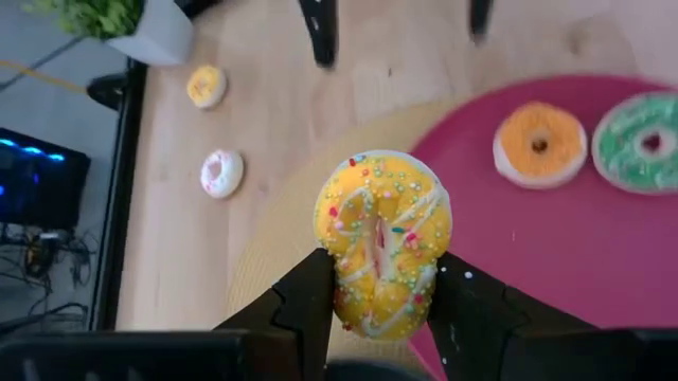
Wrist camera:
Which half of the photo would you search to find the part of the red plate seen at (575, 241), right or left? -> Right.
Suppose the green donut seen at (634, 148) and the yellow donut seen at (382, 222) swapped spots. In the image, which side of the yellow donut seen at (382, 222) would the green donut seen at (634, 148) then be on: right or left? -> Left.
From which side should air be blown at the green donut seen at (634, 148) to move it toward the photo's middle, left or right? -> Right.
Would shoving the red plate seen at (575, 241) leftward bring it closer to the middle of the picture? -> Yes.
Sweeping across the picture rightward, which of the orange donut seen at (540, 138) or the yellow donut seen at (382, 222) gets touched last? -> The orange donut.
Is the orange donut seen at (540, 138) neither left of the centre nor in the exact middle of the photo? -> Yes.
